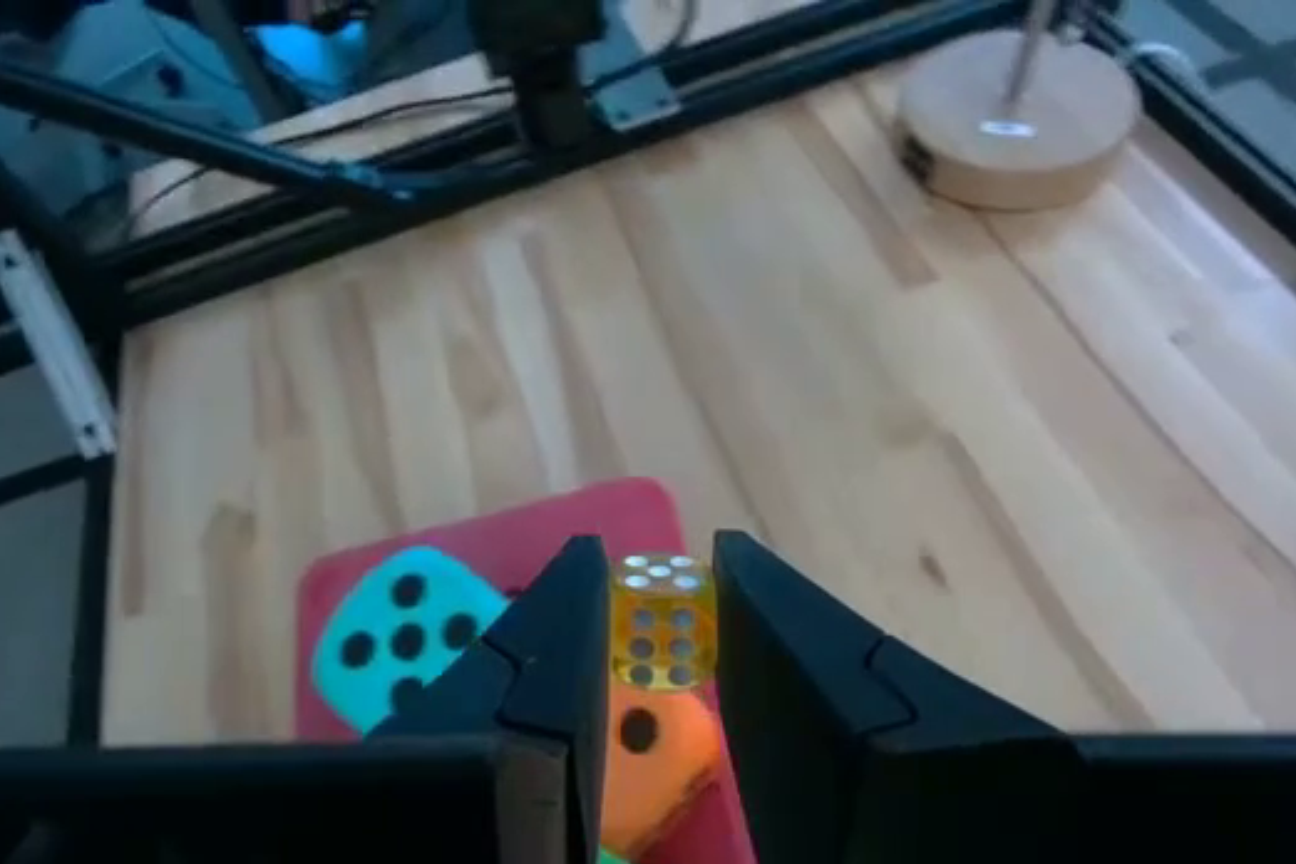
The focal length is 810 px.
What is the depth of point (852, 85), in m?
0.60
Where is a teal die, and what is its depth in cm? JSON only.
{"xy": [415, 609], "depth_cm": 35.3}
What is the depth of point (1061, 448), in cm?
42.3
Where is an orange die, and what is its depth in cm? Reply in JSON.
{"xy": [664, 594], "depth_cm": 9.9}
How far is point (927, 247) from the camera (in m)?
0.51
